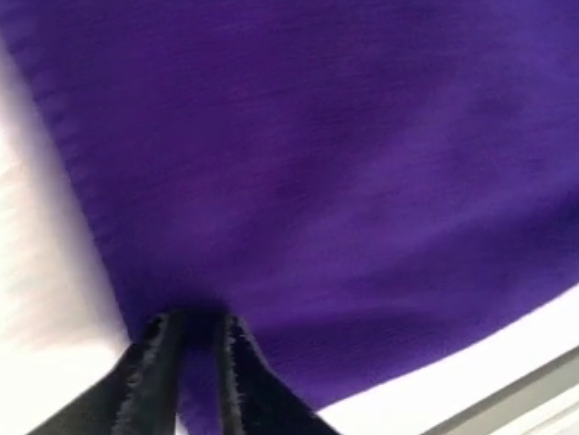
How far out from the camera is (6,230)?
0.127m

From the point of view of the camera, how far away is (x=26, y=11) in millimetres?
105

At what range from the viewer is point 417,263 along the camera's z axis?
0.575ft

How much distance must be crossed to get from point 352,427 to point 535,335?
68mm

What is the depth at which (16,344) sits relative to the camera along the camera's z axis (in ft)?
0.470

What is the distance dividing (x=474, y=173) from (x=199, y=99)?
0.073 m

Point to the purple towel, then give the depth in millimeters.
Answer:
(364, 50), 132 millimeters

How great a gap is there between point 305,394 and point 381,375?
23mm

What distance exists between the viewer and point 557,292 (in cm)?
20.2

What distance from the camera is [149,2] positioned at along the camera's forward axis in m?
0.111

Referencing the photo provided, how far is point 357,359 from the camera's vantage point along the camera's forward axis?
18.2 cm

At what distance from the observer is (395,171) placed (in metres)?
0.152

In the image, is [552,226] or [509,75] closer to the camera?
[509,75]

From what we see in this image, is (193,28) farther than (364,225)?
No

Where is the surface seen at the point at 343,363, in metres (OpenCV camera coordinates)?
(0.014, 0.038, 0.180)

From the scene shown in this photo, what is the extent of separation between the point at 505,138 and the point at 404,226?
0.031 metres

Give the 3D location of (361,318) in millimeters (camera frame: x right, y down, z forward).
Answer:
(18, 26, 176)

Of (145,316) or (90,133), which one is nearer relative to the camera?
(90,133)
